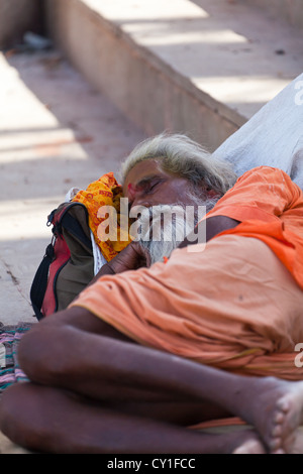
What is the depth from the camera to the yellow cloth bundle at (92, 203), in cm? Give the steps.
Opposite edges: (90, 184), (125, 246)
True size parallel to the image plane ~ 31.3 cm
Size in pixels = sqrt((125 - 90)**2 + (246 - 184)**2) = 71 px
Focal length ~ 1560 px
Depth = focal length * true size / size in pixels = 1560 * 31.3 / 71 = 687.7 cm
